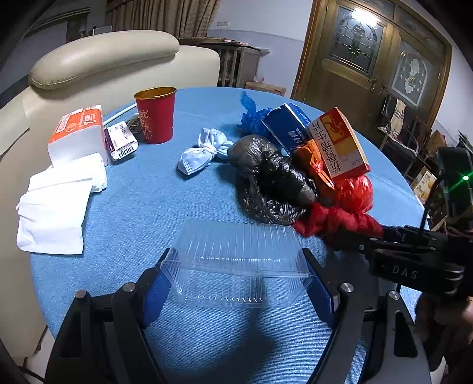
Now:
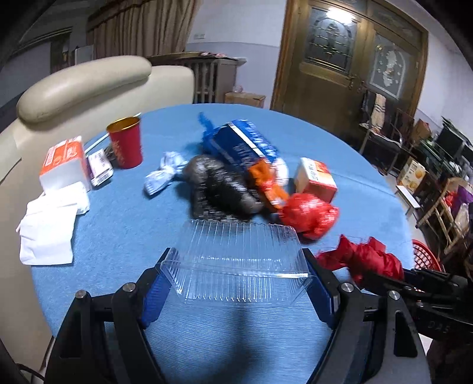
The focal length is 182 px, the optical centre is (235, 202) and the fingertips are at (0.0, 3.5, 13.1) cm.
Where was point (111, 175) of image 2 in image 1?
[135, 148]
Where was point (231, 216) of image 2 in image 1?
[286, 206]
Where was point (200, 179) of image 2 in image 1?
[254, 161]
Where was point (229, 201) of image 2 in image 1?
[285, 190]
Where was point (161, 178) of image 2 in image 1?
[202, 156]
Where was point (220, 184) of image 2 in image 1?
[277, 169]
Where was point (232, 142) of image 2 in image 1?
[288, 126]
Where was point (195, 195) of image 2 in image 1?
[249, 179]
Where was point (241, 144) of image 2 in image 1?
[298, 130]
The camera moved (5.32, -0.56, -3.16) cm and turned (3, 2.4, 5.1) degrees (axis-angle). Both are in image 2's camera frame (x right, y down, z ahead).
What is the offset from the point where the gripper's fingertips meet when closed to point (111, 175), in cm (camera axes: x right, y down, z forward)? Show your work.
In image 1: (135, 148)
Lens distortion: too large to triangulate
Depth by eye ~ 25.9 cm
Right of the camera ~ -21.5 cm
Down from the camera ~ -4.8 cm
Offset = (right, down, depth) - fingertips = (-21.5, -4.8, 25.9) - (0.0, 3.5, 13.1) = (-21.5, -8.3, 12.8) cm
Between the fingers? no
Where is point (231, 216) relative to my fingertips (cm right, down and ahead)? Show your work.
In image 1: (286, 206)
Lens distortion: small
Corrected for the turn = (286, 206) rotated by (-3, -2.4, -5.1) degrees = (279, 211)
Parallax in x = 279 - 231 = 48 px
Pixels from centre = 279 - 235 = 44 px
Depth = (focal length * move right - pixels from centre * move ahead) / parallax = (182 * 5.32 - 44 * (-3.16)) / 48 = (968.24 - (-139.04)) / 48 = 1107.28 / 48 = 23.1 cm
Right of the camera = (x - centre x) * depth / focal length = (231 - 235) * 23.1 / 182 = -0.5 cm
Down from the camera = (y - centre y) * depth / focal length = (216 - 202) * 23.1 / 182 = 1.8 cm
Offset = (right, down, depth) - fingertips = (-0.5, 1.8, 23.1) - (0.0, 3.5, 13.1) = (-0.5, -1.7, 10.0) cm
Between the fingers? no
